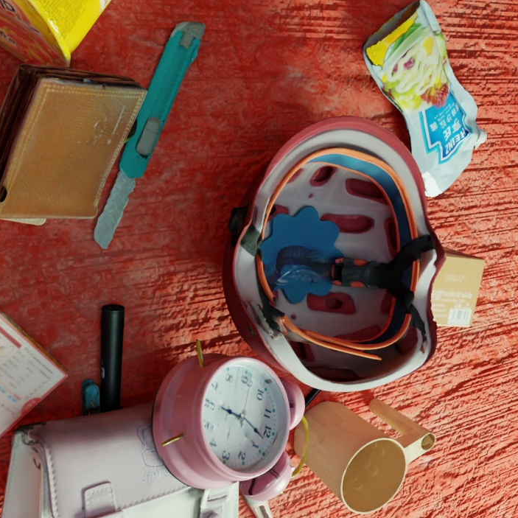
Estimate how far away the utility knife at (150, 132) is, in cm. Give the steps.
Opposite edges: (193, 21), (96, 240)
Real size across the line of sight ≈ 20.9 cm
Size in the image = √((193 − 96)² + (240 − 21)²) = 240 px
Focal length ≈ 680 px
Depth = focal length × real size / size in the image = 680 × 20.9 / 240 = 59.2 cm
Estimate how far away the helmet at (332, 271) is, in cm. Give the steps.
Opposite edges: (336, 117), (336, 392)
Real size across the line of sight ≈ 26.0 cm
Size in the image = 392 − 117 = 275 px
Depth = focal length × real size / size in the image = 680 × 26.0 / 275 = 64.3 cm
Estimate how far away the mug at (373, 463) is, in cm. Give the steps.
Opposite edges: (306, 412), (401, 486)
Real size across the line of sight ≈ 13.2 cm
Size in the image = √((401 − 306)² + (486 − 412)²) = 120 px
Depth = focal length × real size / size in the image = 680 × 13.2 / 120 = 74.8 cm
